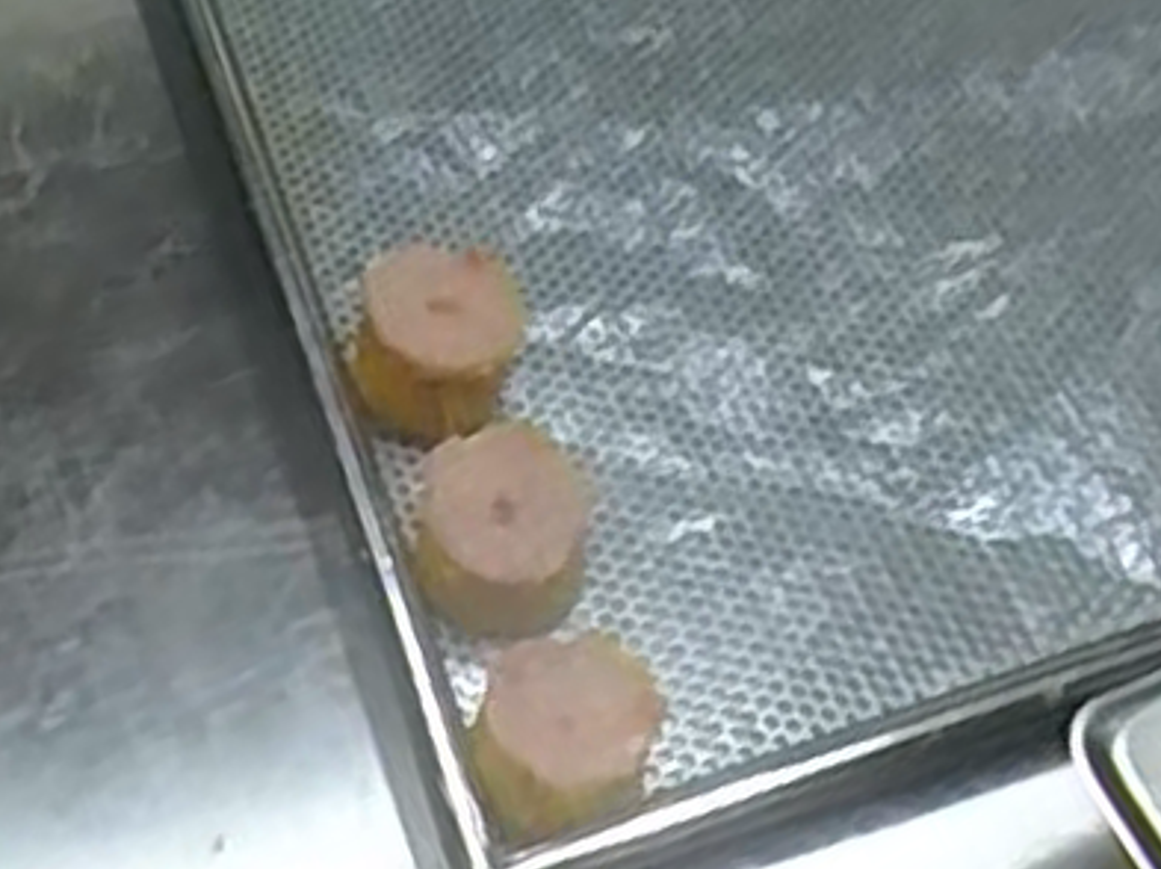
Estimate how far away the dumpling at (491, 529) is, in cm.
40.5
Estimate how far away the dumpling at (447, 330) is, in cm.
43.1
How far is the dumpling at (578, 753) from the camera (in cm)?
38.2
